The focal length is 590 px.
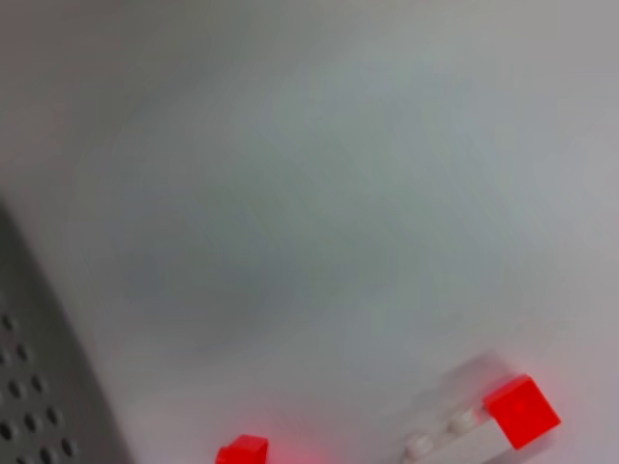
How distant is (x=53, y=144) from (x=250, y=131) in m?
0.074

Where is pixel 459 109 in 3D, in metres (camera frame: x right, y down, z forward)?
(0.051, -0.041, 0.193)

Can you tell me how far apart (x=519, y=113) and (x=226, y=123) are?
0.319 feet

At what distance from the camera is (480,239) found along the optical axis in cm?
18.9

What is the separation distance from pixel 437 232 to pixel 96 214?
119 millimetres

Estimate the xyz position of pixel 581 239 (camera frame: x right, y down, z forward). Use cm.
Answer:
(8.6, 0.1, 18.4)

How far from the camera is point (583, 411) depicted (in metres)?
0.181

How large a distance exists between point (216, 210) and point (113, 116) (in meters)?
0.052

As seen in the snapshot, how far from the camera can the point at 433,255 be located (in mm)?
191

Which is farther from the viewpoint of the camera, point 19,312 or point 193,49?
point 193,49

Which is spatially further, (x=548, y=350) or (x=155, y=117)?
(x=155, y=117)

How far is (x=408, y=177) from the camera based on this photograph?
0.194 metres

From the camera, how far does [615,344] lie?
18.1 centimetres

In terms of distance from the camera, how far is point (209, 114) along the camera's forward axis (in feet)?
0.680

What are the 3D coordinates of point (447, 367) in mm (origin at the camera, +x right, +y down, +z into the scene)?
(46, 42, 188)

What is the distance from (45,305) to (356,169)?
0.114 metres

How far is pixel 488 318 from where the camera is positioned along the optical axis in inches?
7.37

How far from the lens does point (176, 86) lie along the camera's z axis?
210mm

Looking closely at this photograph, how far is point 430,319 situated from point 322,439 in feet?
0.173

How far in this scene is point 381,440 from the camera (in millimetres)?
190
